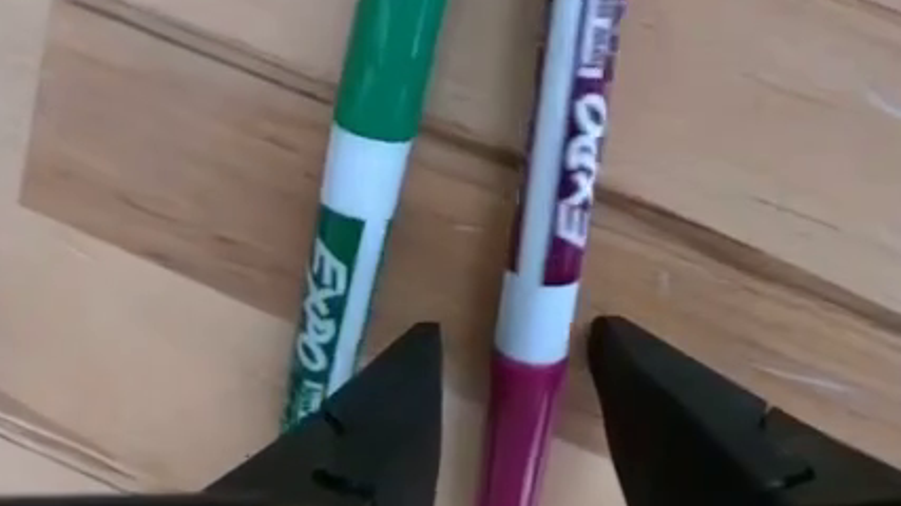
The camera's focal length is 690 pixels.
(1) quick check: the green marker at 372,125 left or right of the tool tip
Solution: Looks like left.
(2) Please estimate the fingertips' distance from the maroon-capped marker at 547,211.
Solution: Something like 2.7 cm.
